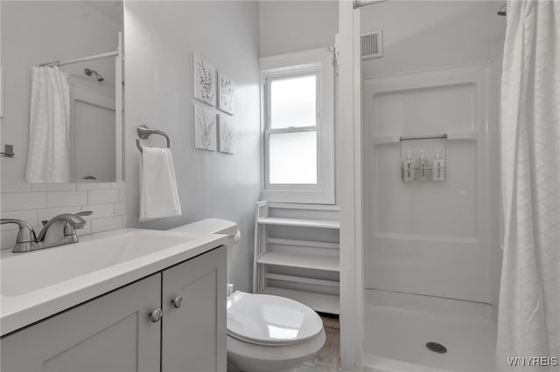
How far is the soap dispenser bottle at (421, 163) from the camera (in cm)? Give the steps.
Edge pixels: (422, 150), (421, 181)
True size ~ 22.3 cm
Apparent size = sqrt((422 - 421)**2 + (181 - 150)**2) = 31 px
Focal length ~ 270 px
Distance = focal length * true size / apparent size = 270 * 22.3 / 31 = 194.2 cm
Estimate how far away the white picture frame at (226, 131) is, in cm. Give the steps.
Edge pixels: (225, 114), (226, 153)
True size ~ 26.3 cm
Apparent size = sqrt((226 - 225)**2 + (153 - 114)**2) = 39 px
Distance = focal length * true size / apparent size = 270 * 26.3 / 39 = 182.1 cm
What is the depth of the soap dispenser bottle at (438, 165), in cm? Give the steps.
Edge pixels: (438, 150), (438, 181)
True size ~ 22.3 cm
Apparent size = 181 - 150 = 31 px
Distance = focal length * true size / apparent size = 270 * 22.3 / 31 = 194.2 cm
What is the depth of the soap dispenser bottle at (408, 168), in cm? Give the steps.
Edge pixels: (408, 151), (408, 182)
True size ~ 22.8 cm
Apparent size = 182 - 151 = 31 px
Distance = focal length * true size / apparent size = 270 * 22.8 / 31 = 198.6 cm
